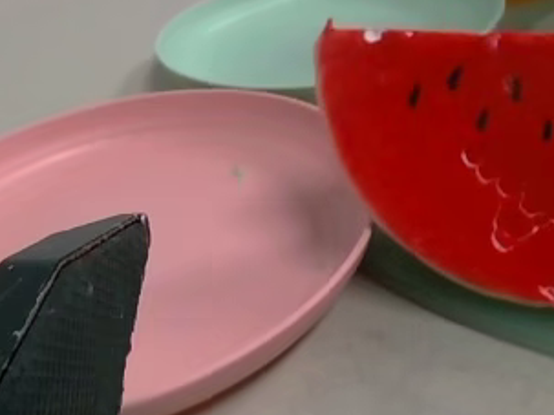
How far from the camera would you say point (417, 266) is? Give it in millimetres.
Point (417, 266) sits about 241 millimetres away.

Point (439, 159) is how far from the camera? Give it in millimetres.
Around 211 millimetres.

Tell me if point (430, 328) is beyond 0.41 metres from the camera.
No

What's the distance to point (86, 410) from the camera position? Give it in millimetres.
Estimated at 82 millimetres.

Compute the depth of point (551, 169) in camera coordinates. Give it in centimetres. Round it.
Roughly 20 centimetres from the viewpoint.

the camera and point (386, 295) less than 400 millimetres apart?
Yes

